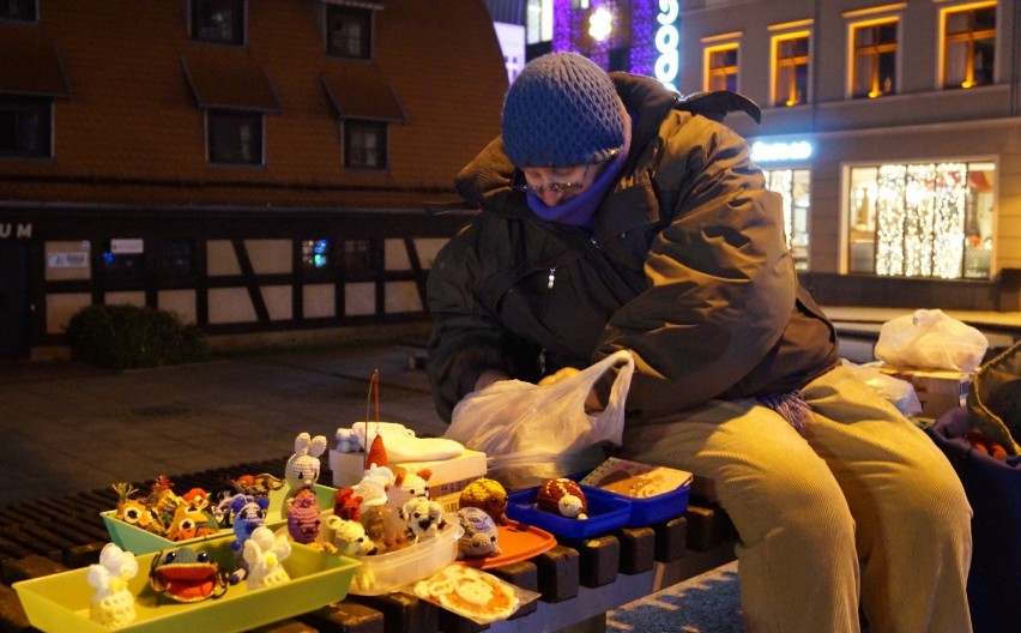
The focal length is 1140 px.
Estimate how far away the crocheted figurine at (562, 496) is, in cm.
293.9
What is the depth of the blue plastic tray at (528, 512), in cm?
295.1
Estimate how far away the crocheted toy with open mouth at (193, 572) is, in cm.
219.3
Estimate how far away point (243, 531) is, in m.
2.471
